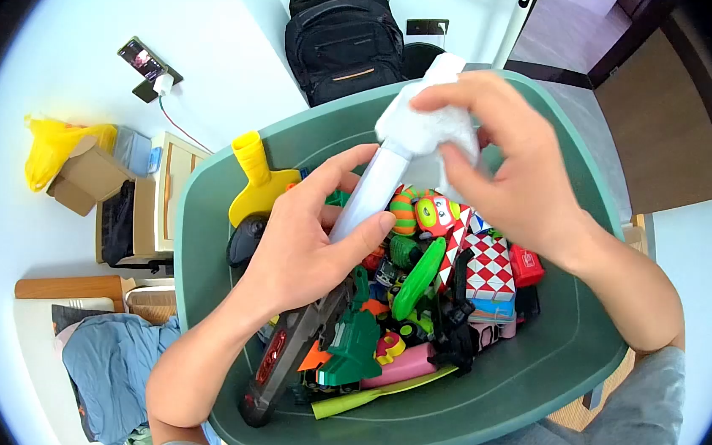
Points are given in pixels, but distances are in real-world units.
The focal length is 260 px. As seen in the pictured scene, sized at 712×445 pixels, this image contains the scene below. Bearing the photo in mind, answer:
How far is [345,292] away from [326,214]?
0.065 metres

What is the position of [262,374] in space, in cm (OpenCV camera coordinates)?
(-9.5, 15.2, 21.8)

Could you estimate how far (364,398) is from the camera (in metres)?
0.275

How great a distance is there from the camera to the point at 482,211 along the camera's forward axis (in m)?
0.151

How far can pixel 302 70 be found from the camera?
0.667 meters

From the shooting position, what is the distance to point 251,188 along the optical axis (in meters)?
0.321

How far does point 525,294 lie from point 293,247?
0.392 metres

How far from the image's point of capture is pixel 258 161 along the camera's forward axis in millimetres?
280

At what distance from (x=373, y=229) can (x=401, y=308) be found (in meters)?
0.185

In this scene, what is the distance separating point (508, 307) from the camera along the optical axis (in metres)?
0.335

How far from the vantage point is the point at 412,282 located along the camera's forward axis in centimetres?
32.6

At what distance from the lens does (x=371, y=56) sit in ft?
2.090

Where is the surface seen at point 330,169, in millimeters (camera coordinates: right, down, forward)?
(-18, -37, 177)

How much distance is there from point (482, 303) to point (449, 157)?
0.954 ft

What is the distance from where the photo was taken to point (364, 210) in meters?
0.189

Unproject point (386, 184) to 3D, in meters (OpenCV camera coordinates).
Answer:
(0.022, -0.027, 0.185)
